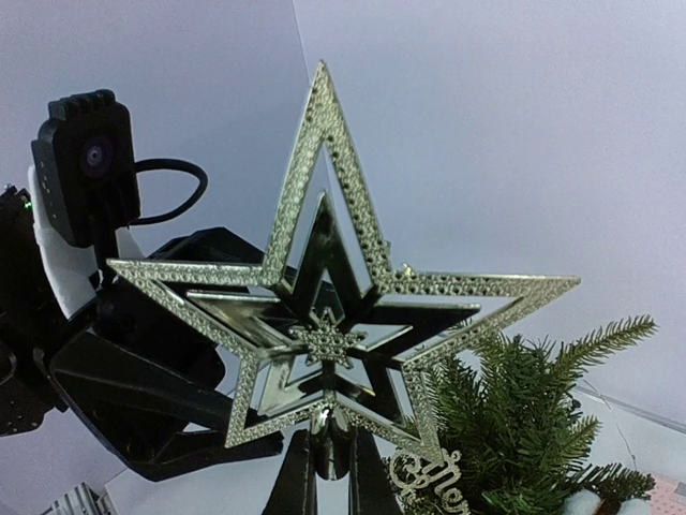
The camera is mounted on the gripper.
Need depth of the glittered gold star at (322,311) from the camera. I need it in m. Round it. Maybe 0.10m.
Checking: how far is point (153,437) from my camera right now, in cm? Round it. Depth: 12cm.
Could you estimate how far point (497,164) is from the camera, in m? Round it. 0.49m, roughly.
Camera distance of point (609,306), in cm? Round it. Roughly 45cm from the viewpoint.
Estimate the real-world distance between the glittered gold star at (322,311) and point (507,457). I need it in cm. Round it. Approximately 16cm.
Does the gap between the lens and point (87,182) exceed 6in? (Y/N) N
